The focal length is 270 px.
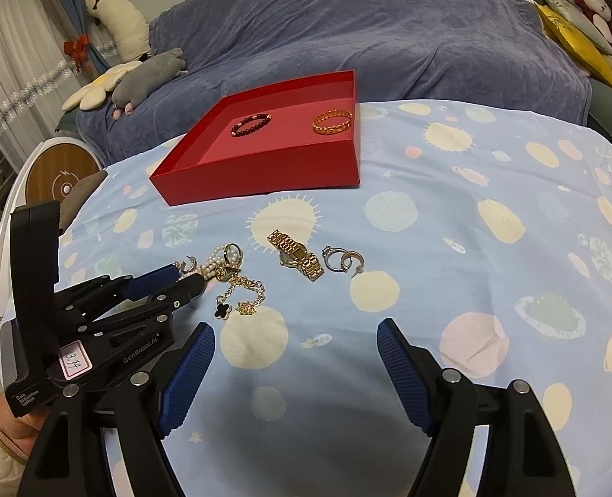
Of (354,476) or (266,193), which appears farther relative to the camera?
(266,193)

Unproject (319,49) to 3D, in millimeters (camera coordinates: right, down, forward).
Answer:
(53, -641, 683)

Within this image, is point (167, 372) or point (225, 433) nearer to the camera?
point (167, 372)

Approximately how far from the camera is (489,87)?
0.555 meters

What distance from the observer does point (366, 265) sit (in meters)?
0.192

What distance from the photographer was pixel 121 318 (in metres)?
0.130

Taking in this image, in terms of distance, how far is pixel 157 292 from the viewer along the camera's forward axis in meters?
0.168

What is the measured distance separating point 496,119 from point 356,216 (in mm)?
289

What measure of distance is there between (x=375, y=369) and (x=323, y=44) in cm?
97.7

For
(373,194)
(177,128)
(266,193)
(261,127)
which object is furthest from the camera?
(177,128)

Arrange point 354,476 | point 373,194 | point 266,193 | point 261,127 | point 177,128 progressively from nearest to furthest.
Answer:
point 354,476 → point 373,194 → point 266,193 → point 261,127 → point 177,128

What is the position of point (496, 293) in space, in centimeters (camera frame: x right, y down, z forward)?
(13.4, 3.1, 15.0)

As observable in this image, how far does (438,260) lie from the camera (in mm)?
179

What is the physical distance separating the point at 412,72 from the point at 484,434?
2.727ft

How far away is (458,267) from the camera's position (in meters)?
0.171

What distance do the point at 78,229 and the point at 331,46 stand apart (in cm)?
86.6

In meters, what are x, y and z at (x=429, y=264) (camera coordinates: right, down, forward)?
(0.091, 0.011, 0.179)

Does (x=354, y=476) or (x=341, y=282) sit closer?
(x=354, y=476)

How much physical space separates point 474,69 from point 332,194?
2.465 feet

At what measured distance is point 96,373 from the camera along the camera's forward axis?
0.292ft

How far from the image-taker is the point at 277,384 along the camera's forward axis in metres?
0.151

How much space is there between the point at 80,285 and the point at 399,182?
0.308 metres

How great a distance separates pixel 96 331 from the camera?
0.118 m
